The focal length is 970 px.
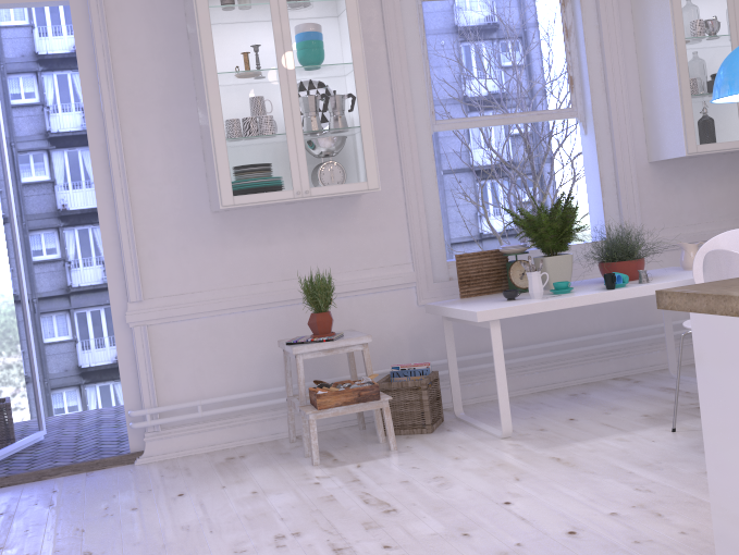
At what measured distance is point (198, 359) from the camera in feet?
16.7

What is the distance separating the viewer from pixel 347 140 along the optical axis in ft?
15.9

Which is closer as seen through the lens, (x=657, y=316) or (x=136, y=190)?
(x=136, y=190)

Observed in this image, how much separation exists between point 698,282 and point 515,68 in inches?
72.6

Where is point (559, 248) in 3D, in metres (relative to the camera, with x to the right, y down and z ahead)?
(0.99, -0.15, 5.01)

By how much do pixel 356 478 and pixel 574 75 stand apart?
2.92 metres

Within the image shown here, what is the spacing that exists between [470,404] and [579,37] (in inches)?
89.4

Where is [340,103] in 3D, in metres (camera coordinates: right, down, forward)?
(-0.15, -0.87, 4.84)

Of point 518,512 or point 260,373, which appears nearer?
point 518,512

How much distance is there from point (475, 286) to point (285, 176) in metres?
1.19

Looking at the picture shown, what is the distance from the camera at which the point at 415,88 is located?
5399mm

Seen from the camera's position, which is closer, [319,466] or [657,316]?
[319,466]

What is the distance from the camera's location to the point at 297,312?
17.1ft

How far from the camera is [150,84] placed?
4.98m

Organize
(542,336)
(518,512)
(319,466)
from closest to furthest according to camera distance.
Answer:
(518,512), (319,466), (542,336)

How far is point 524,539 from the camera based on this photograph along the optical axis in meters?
3.15

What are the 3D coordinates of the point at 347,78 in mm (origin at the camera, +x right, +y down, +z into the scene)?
(-109, -1001, 4850)

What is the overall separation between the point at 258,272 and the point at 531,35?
2.17 metres

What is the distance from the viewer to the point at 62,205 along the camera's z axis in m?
8.06

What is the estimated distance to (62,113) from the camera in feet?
26.4

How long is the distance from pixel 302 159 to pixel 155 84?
0.89m

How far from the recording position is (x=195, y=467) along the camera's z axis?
15.5ft

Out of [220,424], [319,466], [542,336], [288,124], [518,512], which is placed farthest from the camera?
[542,336]
